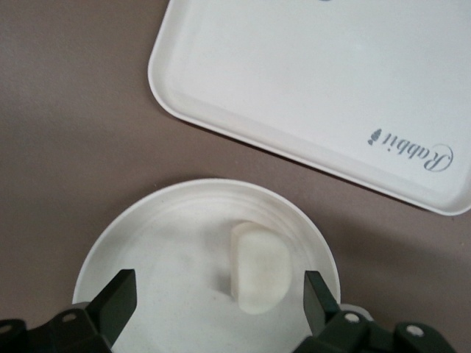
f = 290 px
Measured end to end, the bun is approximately 6.8 centimeters.
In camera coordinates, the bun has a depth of 21.8 centimeters.
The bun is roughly 4.8 centimeters across.
